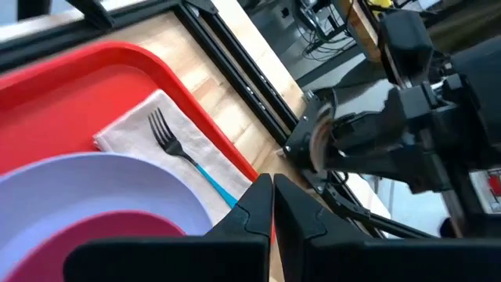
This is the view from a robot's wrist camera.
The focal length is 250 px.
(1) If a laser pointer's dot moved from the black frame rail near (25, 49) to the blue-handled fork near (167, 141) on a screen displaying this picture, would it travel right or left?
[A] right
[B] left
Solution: [A] right
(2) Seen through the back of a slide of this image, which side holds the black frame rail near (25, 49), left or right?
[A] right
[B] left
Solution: [A] right
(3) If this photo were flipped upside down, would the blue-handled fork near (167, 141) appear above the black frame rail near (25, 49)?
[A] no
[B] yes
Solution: [B] yes
